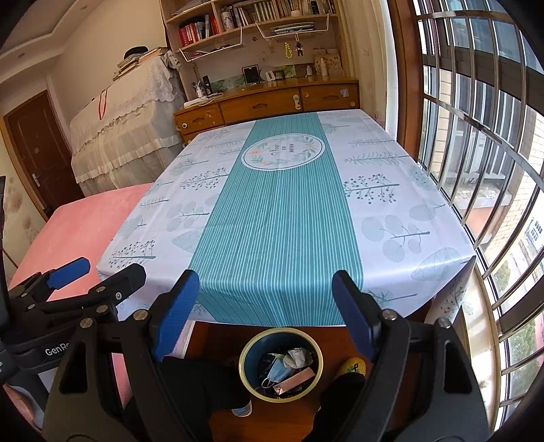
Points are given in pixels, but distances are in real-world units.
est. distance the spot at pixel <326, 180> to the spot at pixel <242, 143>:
312 mm
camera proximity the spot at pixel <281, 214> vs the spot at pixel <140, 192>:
The spot at pixel <281, 214>
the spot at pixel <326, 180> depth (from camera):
347 mm
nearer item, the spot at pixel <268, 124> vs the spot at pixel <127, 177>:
The spot at pixel <268, 124>
